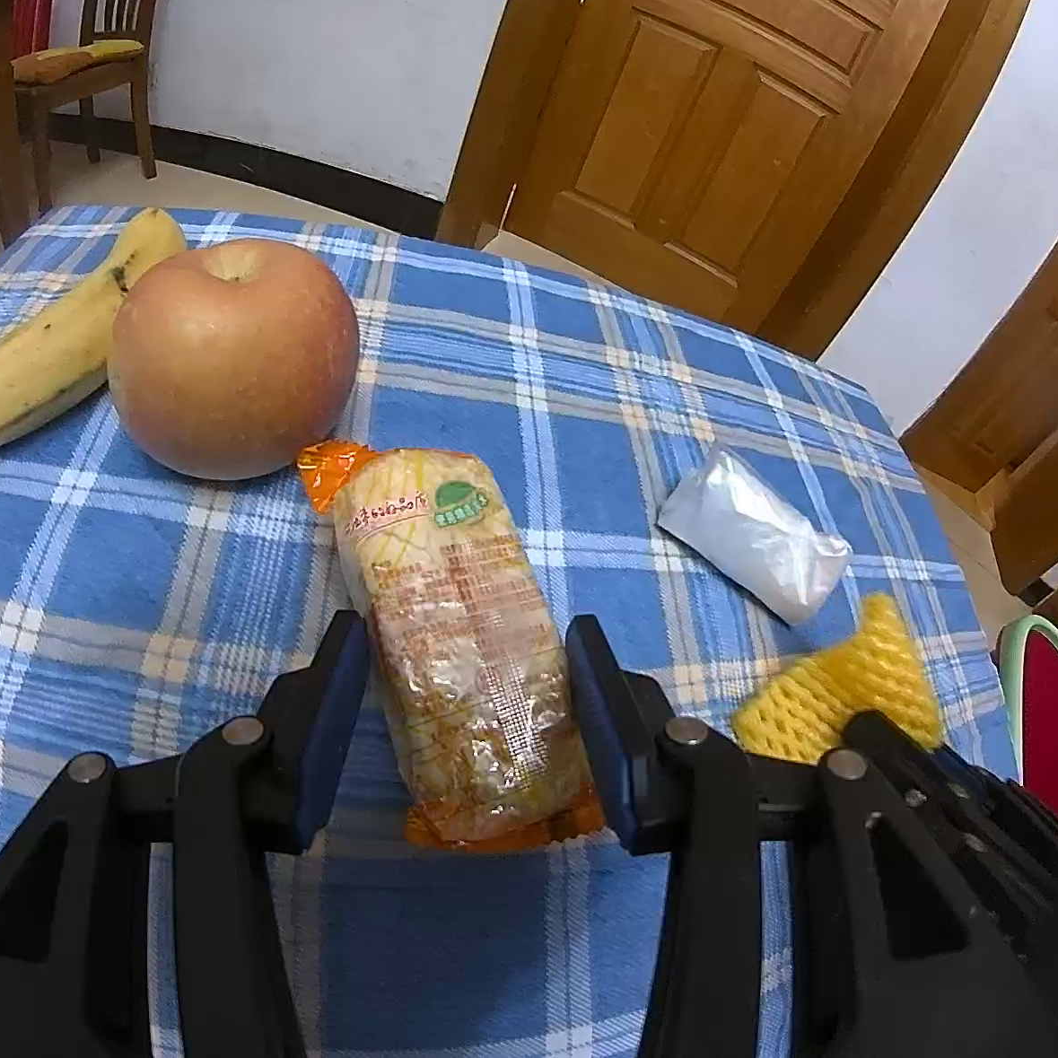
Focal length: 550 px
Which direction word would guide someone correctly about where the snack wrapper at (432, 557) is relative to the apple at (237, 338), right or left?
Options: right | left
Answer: right
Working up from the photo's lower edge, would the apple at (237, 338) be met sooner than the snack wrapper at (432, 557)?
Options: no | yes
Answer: no
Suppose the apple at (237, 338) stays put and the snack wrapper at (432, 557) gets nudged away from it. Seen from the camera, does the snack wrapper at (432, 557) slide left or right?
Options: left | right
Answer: right
